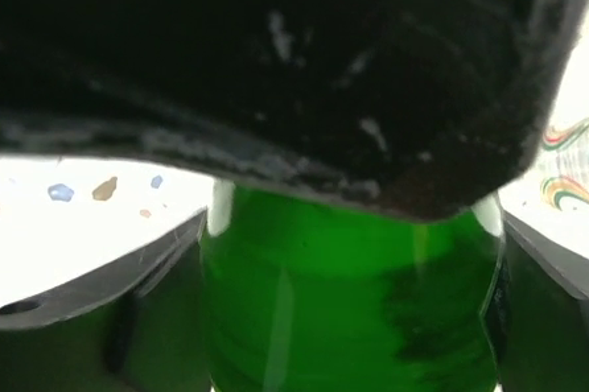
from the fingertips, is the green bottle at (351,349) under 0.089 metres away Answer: Yes
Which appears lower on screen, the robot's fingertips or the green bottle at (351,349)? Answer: The green bottle at (351,349)
